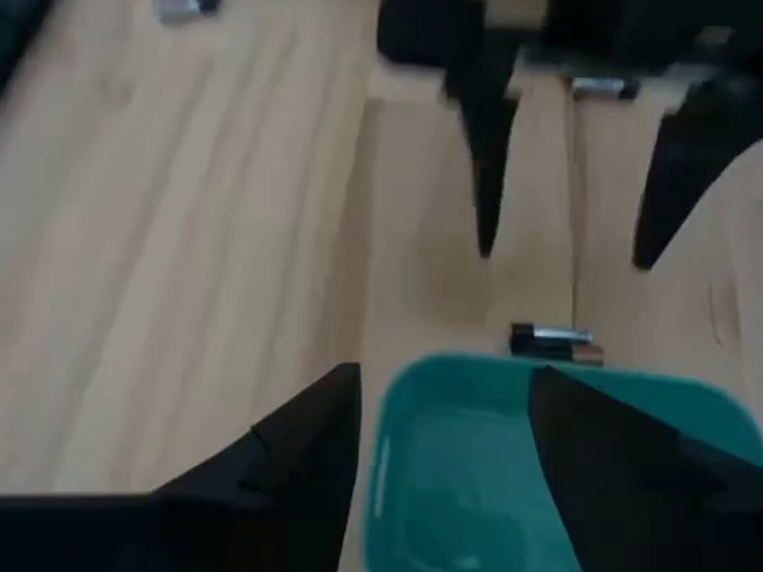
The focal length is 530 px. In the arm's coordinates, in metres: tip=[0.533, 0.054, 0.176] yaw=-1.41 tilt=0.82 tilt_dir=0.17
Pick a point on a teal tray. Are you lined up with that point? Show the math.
Teal tray: pixel (464, 524)
Spot straight below the gripper: (421, 486)
Offset right in the picture ≈ 0.020 m
Offset up in the picture ≈ -0.018 m
Picture right, in the arm's axes = (cos(yaw), sin(yaw)) = (cos(-1.41), sin(-1.41)) = (0.160, -0.987)
Picture up, in the arm's axes = (-sin(yaw), cos(yaw)) = (0.987, 0.160)
Move = offset right · picture right + offset up · picture up = 0.020 · (0.160, -0.987) + (-0.018) · (0.987, 0.160) = (-0.015, -0.023) m
New position = tip + move = (0.533, 0.054) + (-0.015, -0.023) = (0.518, 0.031) m
Distance to move = √((-0.015)² + (-0.023)²) = 0.027 m
Lined up (within 0.02 m)? 0.027 ≥ 0.02, so no
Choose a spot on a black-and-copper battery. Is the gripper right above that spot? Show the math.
Black-and-copper battery: pixel (540, 341)
Spot straight below the gripper: (421, 486)
Offset right in the picture ≈ 0.065 m
Offset up in the picture ≈ 0.072 m
Picture right, in the arm's axes = (cos(yaw), sin(yaw)) = (cos(-1.41), sin(-1.41)) = (0.160, -0.987)
Picture up, in the arm's axes = (-sin(yaw), cos(yaw)) = (0.987, 0.160)
Move = offset right · picture right + offset up · picture up = 0.065 · (0.160, -0.987) + 0.072 · (0.987, 0.160) = (0.081, -0.053) m
New position = tip + move = (0.533, 0.054) + (0.081, -0.053) = (0.614, 0.001) m
Distance to move = √(0.081² + (-0.053)²) = 0.097 m
Lined up (within 0.02 m)? 0.097 ≥ 0.02, so no
